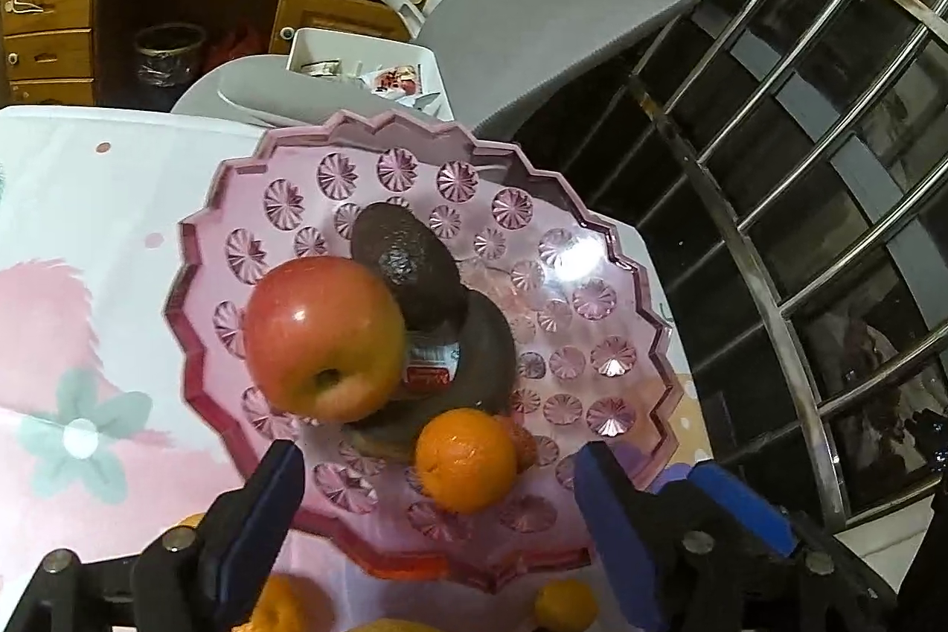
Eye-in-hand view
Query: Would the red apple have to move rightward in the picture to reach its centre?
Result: Yes.
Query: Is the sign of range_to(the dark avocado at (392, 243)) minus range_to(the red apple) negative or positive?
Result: Positive.
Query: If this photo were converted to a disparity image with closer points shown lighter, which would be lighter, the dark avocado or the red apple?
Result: The red apple.
